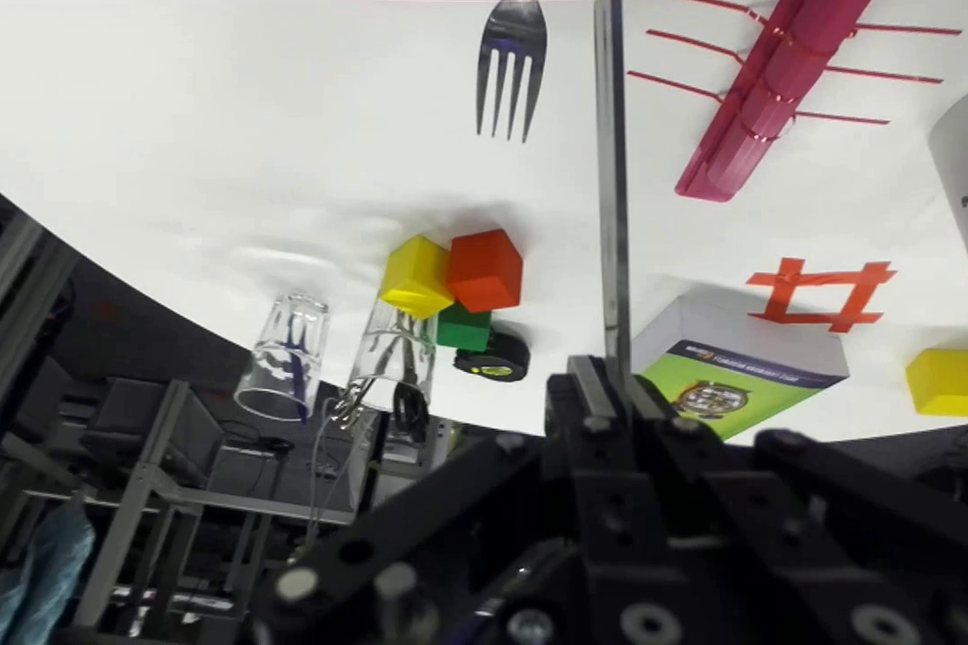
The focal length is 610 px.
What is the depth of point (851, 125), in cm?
39.4
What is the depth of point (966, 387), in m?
0.583
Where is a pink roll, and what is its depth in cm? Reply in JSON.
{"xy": [766, 98], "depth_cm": 35.7}
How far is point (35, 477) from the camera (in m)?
3.009
